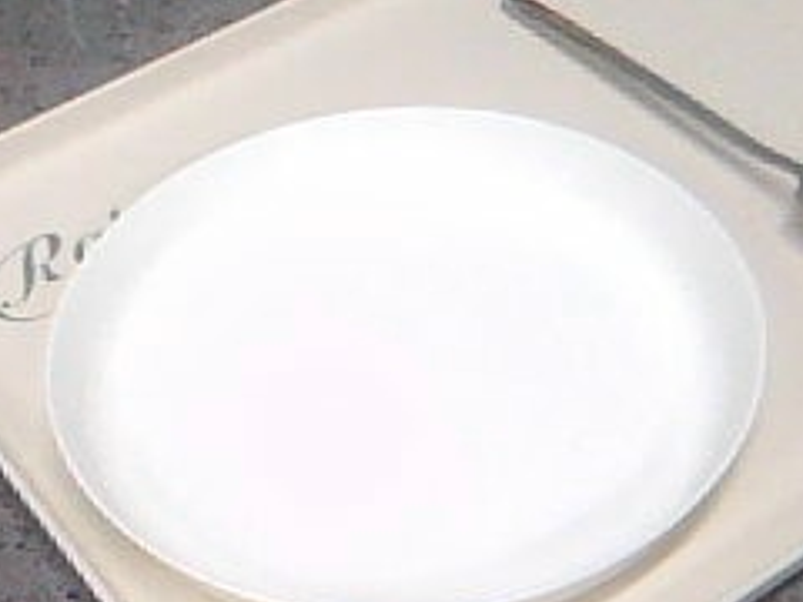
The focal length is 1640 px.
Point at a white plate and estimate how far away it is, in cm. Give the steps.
Location: (403, 369)
Opposite edges: (48, 369), (761, 369)
Apparent size = 761 - 48 = 713 px
Real size ≈ 18.1 cm
Distance = focal length × real size / apparent size = 1640 × 18.1 / 713 = 41.6 cm
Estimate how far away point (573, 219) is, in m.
0.460
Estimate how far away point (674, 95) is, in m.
0.503
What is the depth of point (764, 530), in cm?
38.9
